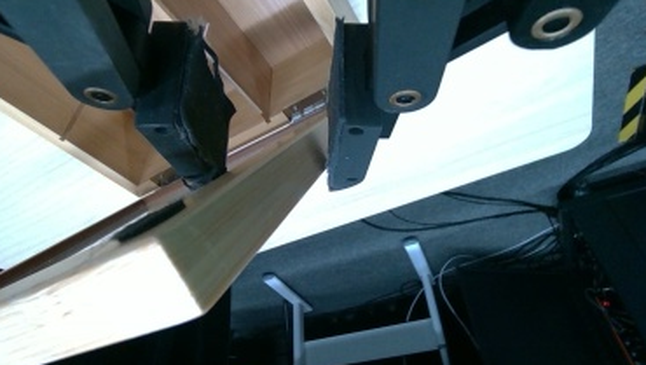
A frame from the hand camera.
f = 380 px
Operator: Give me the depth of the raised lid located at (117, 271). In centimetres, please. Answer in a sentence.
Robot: Looking through the camera, the raised lid located at (117, 271) is about 5.3 centimeters away.
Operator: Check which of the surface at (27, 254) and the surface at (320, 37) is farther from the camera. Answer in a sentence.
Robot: Comparing the surface at (27, 254) with the surface at (320, 37), the object at greater depth is the surface at (27, 254).
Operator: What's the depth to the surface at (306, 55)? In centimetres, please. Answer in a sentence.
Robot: Looking through the camera, the surface at (306, 55) is about 29.9 centimeters away.
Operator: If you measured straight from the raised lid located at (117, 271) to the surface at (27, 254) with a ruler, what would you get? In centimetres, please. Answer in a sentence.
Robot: The distance of the raised lid located at (117, 271) from the surface at (27, 254) is about 62.9 centimeters.
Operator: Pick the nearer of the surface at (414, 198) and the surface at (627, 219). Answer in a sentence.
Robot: Of the surface at (414, 198) and the surface at (627, 219), the one in front from the camera's view is the surface at (414, 198).
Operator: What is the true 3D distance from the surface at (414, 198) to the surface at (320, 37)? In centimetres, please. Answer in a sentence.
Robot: distance from the surface at (414, 198) to the surface at (320, 37) is roughly 26.0 centimeters
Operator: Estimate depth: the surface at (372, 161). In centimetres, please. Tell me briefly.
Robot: The surface at (372, 161) sits 42.9 centimeters from the camera.
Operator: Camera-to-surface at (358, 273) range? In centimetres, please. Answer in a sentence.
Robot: Looking through the camera, the surface at (358, 273) is about 210.5 centimeters away.
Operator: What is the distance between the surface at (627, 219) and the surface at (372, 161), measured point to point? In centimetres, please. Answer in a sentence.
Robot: As the crow flies, the surface at (627, 219) to the surface at (372, 161) is 144.5 centimeters.
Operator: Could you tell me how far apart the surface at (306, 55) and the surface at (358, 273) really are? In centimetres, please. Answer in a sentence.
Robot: distance from the surface at (306, 55) to the surface at (358, 273) is roughly 191.4 centimeters
